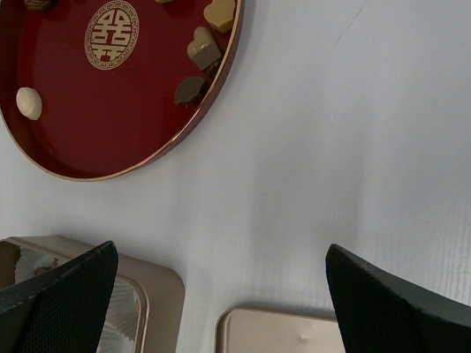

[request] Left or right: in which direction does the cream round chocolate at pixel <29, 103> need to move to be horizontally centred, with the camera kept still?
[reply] right
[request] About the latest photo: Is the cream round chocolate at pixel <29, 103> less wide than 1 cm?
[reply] nope
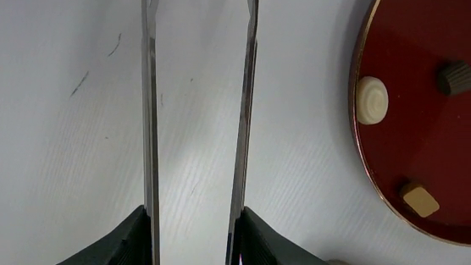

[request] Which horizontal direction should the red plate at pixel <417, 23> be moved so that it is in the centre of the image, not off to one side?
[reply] left
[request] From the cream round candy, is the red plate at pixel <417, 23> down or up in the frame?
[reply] up
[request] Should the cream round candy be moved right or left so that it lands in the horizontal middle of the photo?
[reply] left
